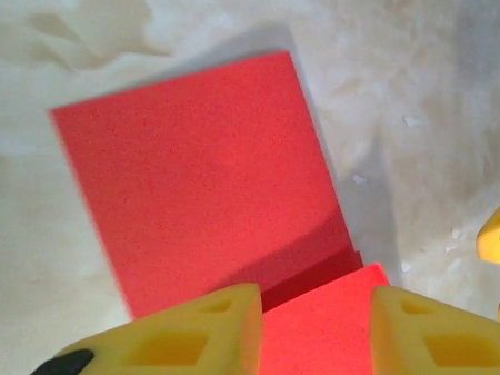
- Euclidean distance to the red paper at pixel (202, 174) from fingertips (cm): 8.9
